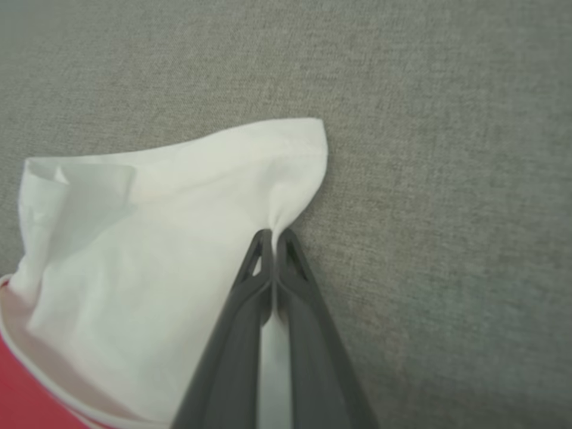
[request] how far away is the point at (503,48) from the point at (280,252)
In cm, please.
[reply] 10.1 cm
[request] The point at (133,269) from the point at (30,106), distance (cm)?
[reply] 14.2 cm
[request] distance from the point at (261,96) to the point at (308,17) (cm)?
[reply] 4.2 cm
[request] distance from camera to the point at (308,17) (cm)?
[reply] 12.6 cm
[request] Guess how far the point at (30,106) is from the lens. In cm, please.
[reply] 16.0 cm
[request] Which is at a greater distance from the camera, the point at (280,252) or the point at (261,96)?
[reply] The point at (261,96)
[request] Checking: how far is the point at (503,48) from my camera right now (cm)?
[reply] 10.1 cm
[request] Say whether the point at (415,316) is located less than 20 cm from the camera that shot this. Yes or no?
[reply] Yes
